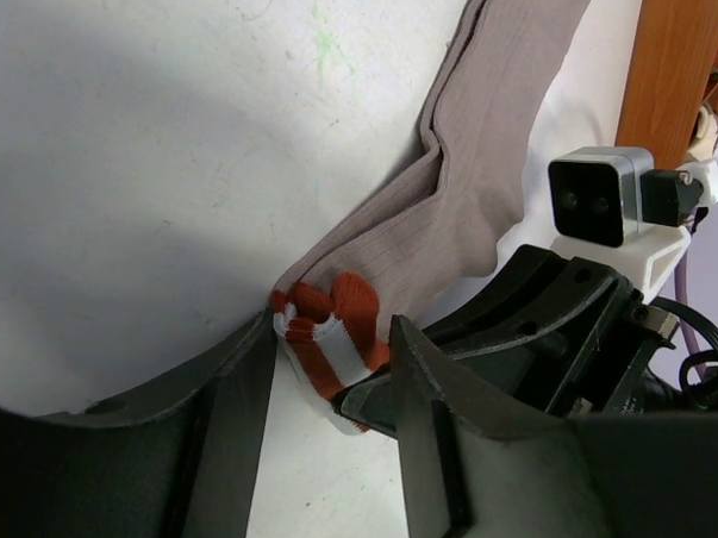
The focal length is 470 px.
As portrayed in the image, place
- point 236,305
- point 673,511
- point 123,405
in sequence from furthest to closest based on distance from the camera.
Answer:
point 236,305 → point 123,405 → point 673,511

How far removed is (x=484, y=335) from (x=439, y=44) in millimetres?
112

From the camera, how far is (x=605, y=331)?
7.48 inches

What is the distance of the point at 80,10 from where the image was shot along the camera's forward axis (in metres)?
0.087

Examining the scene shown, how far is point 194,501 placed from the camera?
0.242 ft

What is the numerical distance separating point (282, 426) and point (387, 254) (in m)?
0.078

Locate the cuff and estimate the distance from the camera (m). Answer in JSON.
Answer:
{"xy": [328, 336], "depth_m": 0.150}

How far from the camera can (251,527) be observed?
0.611 feet

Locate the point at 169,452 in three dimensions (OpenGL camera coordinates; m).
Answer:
(-0.026, -0.025, -0.064)

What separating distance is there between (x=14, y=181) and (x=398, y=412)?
99mm

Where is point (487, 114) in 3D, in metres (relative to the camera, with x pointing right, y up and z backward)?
(0.058, 0.070, -0.210)

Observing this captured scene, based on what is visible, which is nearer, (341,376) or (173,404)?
(173,404)

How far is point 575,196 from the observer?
22.9 cm

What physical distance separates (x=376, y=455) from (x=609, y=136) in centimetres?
29.2

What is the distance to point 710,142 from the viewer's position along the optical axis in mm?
358

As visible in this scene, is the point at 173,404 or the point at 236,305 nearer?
the point at 173,404

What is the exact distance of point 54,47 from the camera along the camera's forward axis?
3.39 inches

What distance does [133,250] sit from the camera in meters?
0.112
